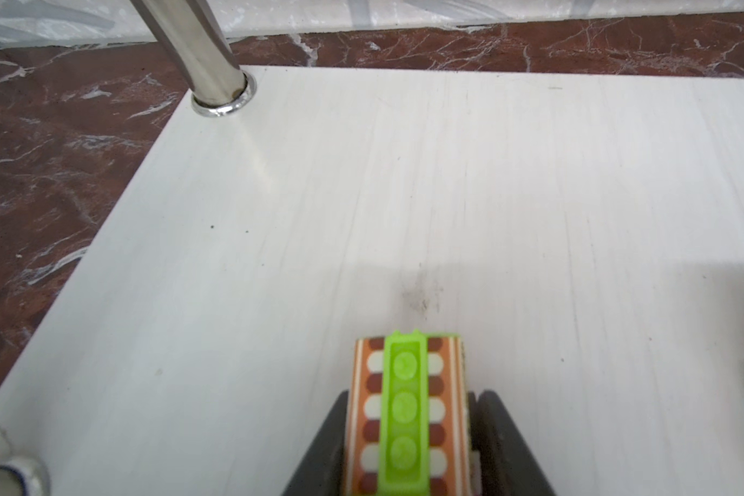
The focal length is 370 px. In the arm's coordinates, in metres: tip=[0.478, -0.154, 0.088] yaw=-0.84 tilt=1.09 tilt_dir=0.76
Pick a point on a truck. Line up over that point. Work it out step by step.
Truck: at (408, 422)
Spot straight below the gripper: (421, 416)
Error right in the picture ≈ -0.002 m
Error up in the picture ≈ -0.004 m
Picture right, in the arm's axes = (cos(yaw), sin(yaw)) = (cos(-0.84), sin(-0.84)) = (0.667, -0.745)
Picture up, in the arm's axes = (-sin(yaw), cos(yaw)) = (0.745, 0.667)
Move = error right * picture right + error up * picture up = -0.002 * (0.667, -0.745) + (-0.004) * (0.745, 0.667) = (-0.004, -0.001) m
Goal = tip + move = (0.478, -0.154) + (-0.004, -0.001) = (0.474, -0.155) m
Distance to move = sqrt((-0.004)^2 + (-0.001)^2) = 0.004 m
Lined up already (within 0.02 m)? 0.004 < 0.02, so yes
